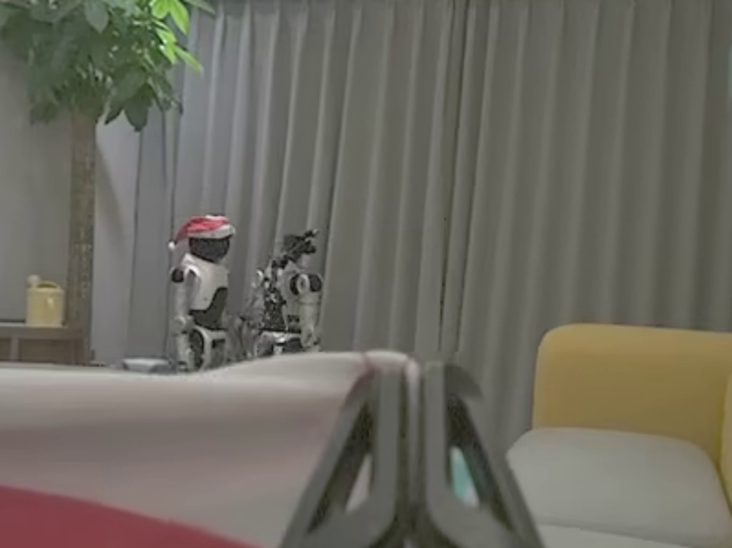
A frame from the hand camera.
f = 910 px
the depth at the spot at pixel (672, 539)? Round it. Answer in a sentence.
Relative to the camera, the spot at pixel (672, 539) sits at a depth of 1.6 meters.
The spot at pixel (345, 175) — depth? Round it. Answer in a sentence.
From the viewpoint of this photo, the spot at pixel (345, 175) is 4.1 meters away.
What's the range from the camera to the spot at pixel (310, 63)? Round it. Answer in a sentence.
The camera sees the spot at pixel (310, 63) at a depth of 4.2 meters.
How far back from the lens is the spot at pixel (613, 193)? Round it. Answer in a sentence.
Looking through the camera, the spot at pixel (613, 193) is about 3.7 meters away.
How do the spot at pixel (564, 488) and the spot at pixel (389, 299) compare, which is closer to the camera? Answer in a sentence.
Depth-wise, of the spot at pixel (564, 488) and the spot at pixel (389, 299), the nearer is the spot at pixel (564, 488).
